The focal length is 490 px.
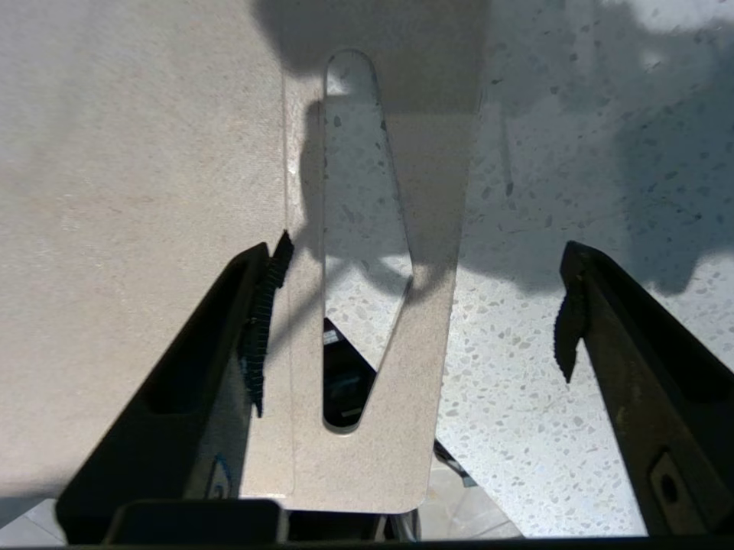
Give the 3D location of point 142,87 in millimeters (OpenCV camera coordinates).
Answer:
(-71, -59, 155)

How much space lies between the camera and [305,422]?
8.28 inches

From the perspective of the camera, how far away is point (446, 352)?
0.197m

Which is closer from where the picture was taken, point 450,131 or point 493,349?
point 450,131

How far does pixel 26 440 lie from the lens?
8.59 inches

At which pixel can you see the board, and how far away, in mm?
[75,228], 176 mm

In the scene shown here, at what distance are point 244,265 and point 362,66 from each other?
3.09 inches

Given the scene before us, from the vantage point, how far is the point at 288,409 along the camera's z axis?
20.8 cm

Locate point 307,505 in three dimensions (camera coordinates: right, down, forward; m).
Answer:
(-0.028, 0.109, 0.231)

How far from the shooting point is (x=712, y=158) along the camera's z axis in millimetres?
163

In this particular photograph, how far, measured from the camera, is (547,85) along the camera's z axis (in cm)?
15.3

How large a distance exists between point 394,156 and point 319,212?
3.2 centimetres

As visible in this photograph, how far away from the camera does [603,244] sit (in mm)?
176

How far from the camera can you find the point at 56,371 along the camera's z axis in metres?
0.202

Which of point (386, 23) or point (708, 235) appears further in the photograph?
point (708, 235)

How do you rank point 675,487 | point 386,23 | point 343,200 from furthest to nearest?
point 343,200 > point 386,23 > point 675,487

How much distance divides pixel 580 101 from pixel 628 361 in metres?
0.100

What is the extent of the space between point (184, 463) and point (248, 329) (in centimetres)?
3.3
